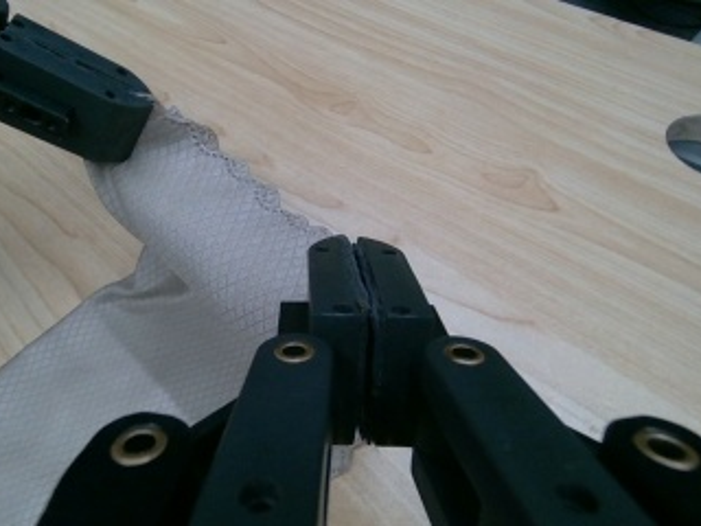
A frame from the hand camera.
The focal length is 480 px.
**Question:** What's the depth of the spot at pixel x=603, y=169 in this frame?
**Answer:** 24.5 centimetres

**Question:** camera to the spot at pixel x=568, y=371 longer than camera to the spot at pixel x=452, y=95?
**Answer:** no

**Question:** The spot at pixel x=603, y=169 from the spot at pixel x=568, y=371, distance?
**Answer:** 11.4 centimetres

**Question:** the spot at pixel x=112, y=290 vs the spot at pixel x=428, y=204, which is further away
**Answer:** the spot at pixel x=428, y=204

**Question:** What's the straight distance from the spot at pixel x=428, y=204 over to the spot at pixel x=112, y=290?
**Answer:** 14.9 centimetres

